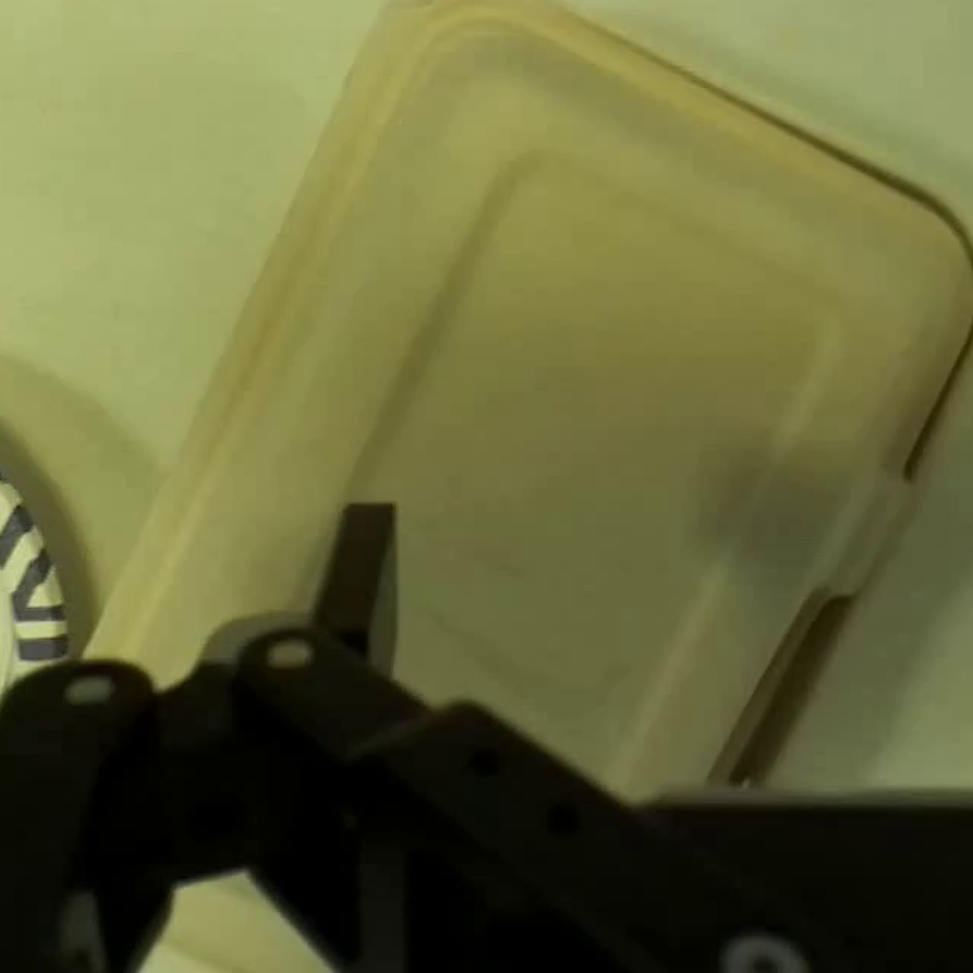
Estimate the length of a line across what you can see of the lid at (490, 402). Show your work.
Real size: about 18.1 cm
Edge pixels: (253, 294), (862, 573)
Size in pixels = sqrt((862 - 253)^2 + (573 - 294)^2) = 670 px
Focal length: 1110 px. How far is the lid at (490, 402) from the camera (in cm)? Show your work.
Distance = focal length * real size / size in pixels = 1110 * 18.1 / 670 = 30.0 cm
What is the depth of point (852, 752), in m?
0.312
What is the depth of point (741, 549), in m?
0.300
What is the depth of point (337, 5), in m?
0.286
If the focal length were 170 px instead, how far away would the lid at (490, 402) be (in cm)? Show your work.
Distance = focal length * real size / size in pixels = 170 * 18.1 / 670 = 4.6 cm
